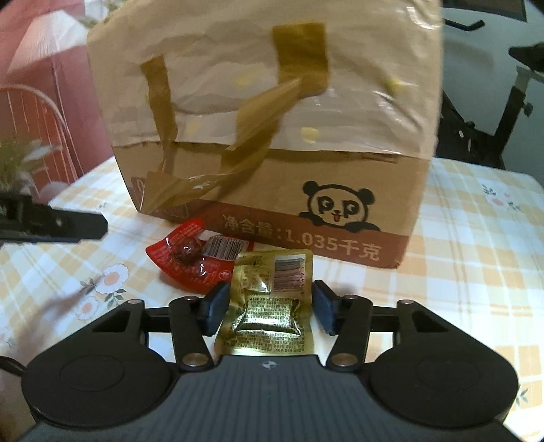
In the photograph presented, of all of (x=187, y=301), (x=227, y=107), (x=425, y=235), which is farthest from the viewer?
(x=425, y=235)

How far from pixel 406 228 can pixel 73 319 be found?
0.892 ft

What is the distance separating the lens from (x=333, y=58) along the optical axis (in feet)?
0.34

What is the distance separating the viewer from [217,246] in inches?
8.34

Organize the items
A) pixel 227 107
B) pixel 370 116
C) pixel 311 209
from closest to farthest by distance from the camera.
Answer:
pixel 370 116 < pixel 227 107 < pixel 311 209

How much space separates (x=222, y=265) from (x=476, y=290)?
0.661ft

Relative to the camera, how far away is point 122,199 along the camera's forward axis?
0.32 metres

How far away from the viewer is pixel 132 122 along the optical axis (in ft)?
0.63

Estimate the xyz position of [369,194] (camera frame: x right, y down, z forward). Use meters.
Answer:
(0.060, -0.018, 0.143)

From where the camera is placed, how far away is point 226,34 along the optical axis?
0.11 metres

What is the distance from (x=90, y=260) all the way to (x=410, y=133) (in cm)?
30.0

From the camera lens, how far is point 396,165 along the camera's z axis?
124 millimetres

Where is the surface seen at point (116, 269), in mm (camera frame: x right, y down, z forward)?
(-145, 44, 208)

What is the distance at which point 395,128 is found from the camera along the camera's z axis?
11.1 cm

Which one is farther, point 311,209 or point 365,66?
point 311,209

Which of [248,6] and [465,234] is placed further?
[465,234]

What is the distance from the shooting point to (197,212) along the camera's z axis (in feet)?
0.73

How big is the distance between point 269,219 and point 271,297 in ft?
0.24

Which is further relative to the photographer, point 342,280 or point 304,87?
point 342,280

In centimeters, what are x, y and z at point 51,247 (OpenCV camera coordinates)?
(-29.9, 3.3, 25.1)

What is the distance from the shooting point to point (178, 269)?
19.1 cm

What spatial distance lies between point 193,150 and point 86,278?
17.0 cm

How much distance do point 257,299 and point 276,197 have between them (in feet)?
0.24
